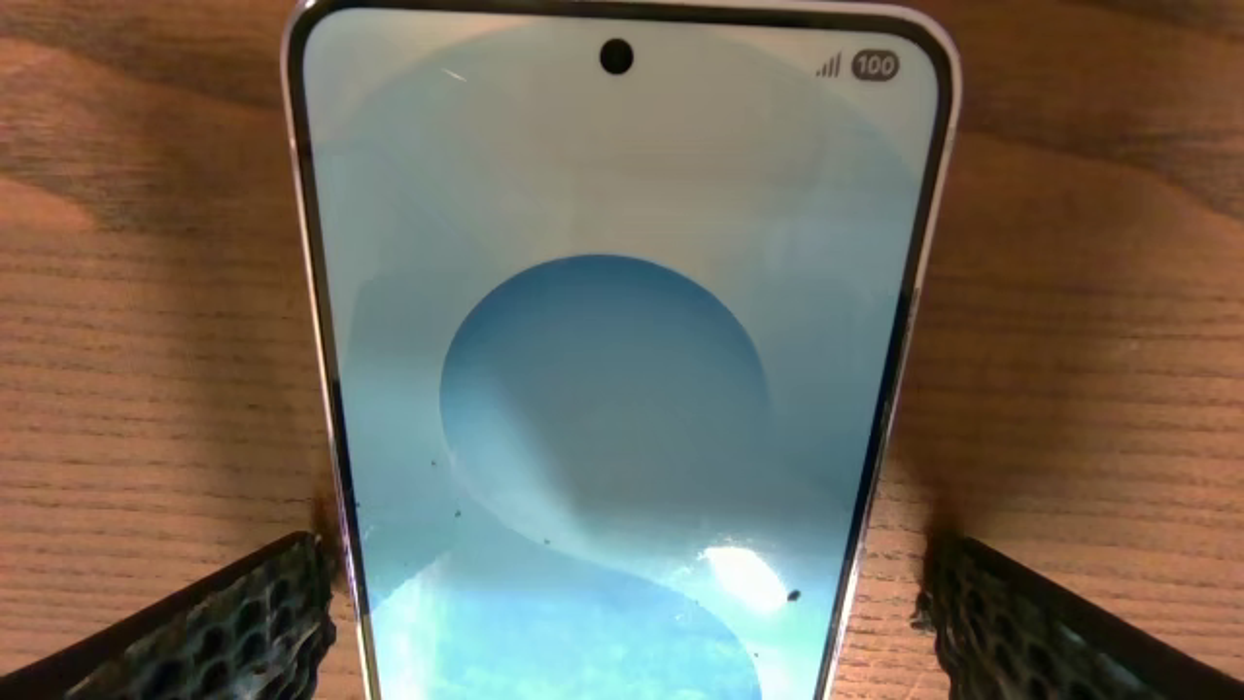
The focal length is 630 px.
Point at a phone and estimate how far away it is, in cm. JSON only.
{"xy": [619, 183], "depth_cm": 7.0}
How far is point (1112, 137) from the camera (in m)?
0.074
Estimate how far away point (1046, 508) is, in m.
0.092
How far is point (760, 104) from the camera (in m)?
0.068
